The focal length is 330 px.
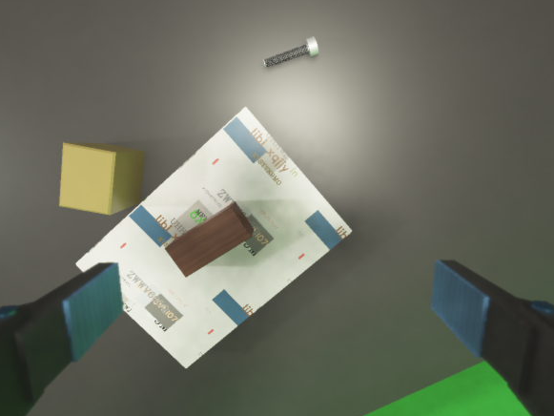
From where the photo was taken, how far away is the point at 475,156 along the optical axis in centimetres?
30.9

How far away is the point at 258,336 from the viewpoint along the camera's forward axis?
34.4cm

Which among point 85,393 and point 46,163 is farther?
point 85,393

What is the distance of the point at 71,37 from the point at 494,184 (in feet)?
1.321

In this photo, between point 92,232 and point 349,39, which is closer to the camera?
point 349,39

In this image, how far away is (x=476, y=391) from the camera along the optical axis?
60.5 cm

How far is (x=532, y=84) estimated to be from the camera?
0.974ft

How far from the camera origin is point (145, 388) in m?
0.355

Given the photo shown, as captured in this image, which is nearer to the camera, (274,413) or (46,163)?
(46,163)

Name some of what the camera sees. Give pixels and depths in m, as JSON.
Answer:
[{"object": "book", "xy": [238, 274], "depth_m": 0.303}, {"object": "bolt", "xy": [295, 52], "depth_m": 0.284}, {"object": "block", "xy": [210, 239], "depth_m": 0.269}]

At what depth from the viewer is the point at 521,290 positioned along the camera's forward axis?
33.3 centimetres

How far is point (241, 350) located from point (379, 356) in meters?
0.145

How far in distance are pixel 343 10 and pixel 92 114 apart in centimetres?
23.8

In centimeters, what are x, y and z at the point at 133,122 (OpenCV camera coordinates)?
(-12.9, -7.7, 30.5)

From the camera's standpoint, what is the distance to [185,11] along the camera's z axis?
0.945 feet

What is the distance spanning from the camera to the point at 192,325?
0.312 metres

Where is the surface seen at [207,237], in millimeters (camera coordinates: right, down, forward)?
(-56, 23, 269)

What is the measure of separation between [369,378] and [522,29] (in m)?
0.361
